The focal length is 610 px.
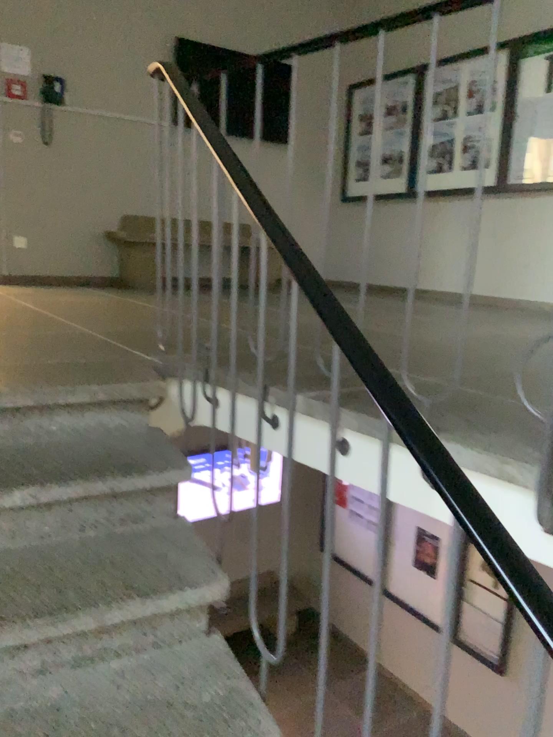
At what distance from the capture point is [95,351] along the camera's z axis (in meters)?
2.26

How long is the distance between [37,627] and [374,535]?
0.76 meters

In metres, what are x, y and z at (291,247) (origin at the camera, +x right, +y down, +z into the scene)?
(0.03, -0.20, 1.07)

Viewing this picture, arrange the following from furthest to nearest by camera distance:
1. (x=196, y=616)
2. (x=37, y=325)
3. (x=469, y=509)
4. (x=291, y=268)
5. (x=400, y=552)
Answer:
1. (x=37, y=325)
2. (x=196, y=616)
3. (x=291, y=268)
4. (x=400, y=552)
5. (x=469, y=509)

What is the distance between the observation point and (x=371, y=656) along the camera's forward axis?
3.03 feet

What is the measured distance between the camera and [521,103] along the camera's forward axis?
4.53 meters

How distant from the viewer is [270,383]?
2.08 m

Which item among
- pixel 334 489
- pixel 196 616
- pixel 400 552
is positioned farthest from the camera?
pixel 196 616

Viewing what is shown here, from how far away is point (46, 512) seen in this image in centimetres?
152

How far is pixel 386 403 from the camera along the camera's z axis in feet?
2.64

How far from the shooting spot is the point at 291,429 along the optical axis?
4.19 ft

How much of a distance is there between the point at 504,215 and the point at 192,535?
4.09 m

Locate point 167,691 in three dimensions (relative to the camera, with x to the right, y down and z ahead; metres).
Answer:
(-0.22, 0.68, 1.26)

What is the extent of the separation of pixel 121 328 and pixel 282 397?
4.08 ft

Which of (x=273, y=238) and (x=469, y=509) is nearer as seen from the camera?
(x=469, y=509)

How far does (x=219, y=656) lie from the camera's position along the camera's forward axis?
136cm

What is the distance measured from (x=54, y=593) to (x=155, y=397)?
69cm

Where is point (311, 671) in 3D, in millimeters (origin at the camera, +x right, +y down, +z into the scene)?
(67, 583, 1154)

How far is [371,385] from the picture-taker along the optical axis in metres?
0.85

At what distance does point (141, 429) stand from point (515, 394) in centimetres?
110

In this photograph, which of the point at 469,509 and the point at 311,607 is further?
the point at 311,607

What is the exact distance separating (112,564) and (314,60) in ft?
4.47

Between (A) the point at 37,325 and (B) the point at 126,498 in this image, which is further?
(A) the point at 37,325
